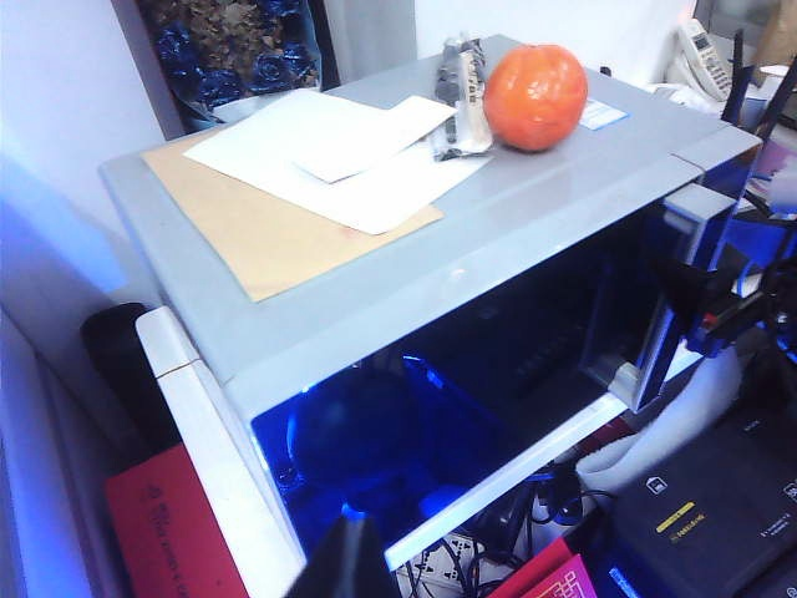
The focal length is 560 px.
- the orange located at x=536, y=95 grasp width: 8cm
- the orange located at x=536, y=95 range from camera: 40cm
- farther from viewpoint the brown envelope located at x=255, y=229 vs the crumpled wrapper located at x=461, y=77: the crumpled wrapper
